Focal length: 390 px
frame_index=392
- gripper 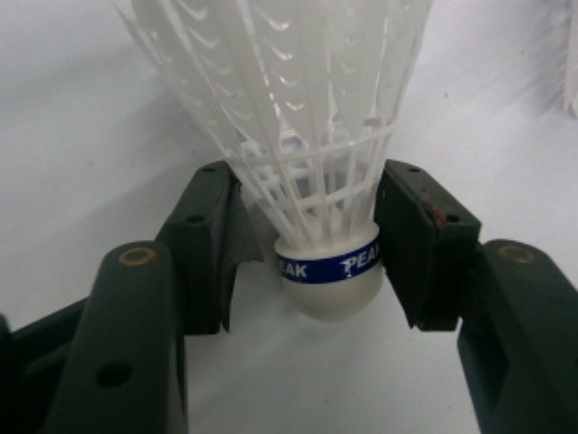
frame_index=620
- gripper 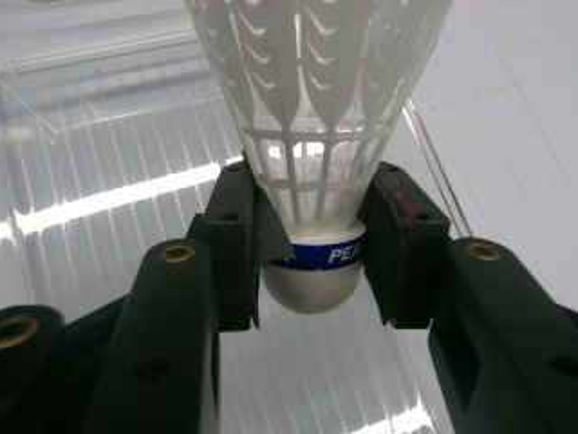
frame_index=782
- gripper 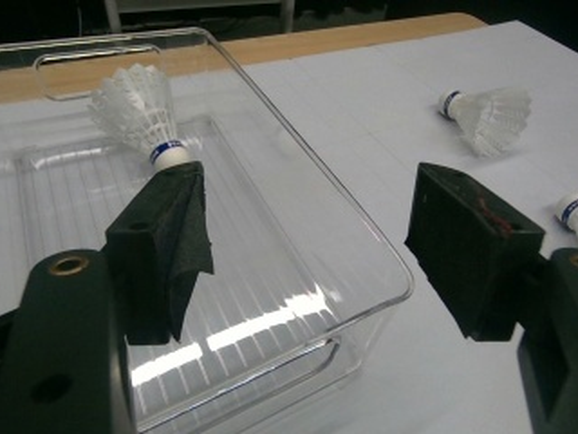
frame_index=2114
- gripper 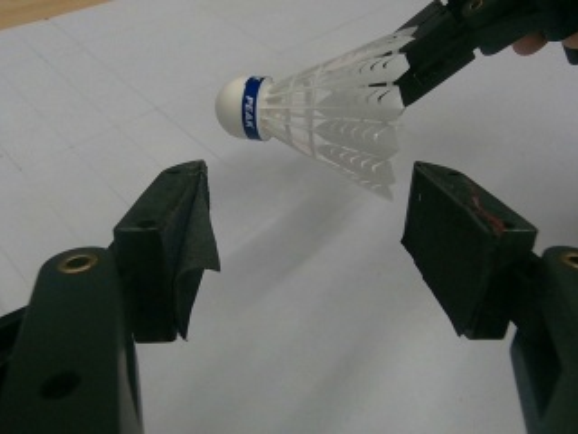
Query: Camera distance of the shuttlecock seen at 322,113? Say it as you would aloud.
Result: one hundred forty-three millimetres
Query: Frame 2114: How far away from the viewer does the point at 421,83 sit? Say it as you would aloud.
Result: one hundred fifty-eight millimetres
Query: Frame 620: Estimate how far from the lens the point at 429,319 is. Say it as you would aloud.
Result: eighty-eight millimetres
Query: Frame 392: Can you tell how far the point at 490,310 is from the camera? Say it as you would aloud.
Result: sixty-four millimetres
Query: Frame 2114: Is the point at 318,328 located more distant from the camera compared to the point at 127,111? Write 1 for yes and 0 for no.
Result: 0
